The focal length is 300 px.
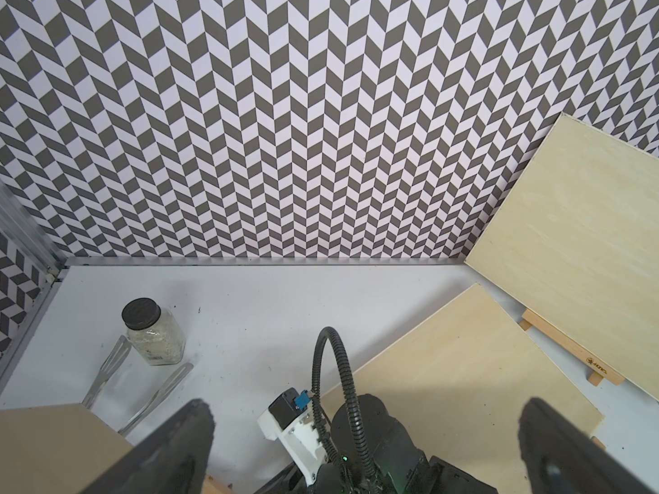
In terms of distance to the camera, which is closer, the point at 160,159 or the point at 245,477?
the point at 245,477

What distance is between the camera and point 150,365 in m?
0.51

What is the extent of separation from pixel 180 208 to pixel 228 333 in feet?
0.77

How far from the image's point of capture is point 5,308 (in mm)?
524

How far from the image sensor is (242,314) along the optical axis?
0.60 metres

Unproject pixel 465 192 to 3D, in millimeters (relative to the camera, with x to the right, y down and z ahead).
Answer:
(278, -103, 612)

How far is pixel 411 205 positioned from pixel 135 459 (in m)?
0.61

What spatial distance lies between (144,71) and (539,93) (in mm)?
594

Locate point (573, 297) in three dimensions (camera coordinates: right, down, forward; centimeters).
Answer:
(44.6, 8.6, 53.4)

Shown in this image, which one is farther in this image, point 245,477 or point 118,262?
point 118,262

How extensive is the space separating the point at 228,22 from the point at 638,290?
72.3cm

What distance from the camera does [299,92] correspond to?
460 millimetres

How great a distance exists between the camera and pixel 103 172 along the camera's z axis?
0.52 meters

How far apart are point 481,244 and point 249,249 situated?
1.597 feet

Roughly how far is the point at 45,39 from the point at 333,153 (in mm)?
388

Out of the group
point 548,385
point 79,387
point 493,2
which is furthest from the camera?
point 548,385

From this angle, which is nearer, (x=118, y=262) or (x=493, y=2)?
(x=493, y=2)

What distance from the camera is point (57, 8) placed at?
379mm

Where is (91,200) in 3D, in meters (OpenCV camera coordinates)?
(-0.412, -0.073, 0.547)

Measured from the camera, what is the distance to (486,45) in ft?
1.45

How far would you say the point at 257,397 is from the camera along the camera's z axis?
19.37 inches

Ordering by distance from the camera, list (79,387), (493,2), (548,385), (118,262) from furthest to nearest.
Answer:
(118,262)
(548,385)
(79,387)
(493,2)

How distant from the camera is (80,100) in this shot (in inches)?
17.43
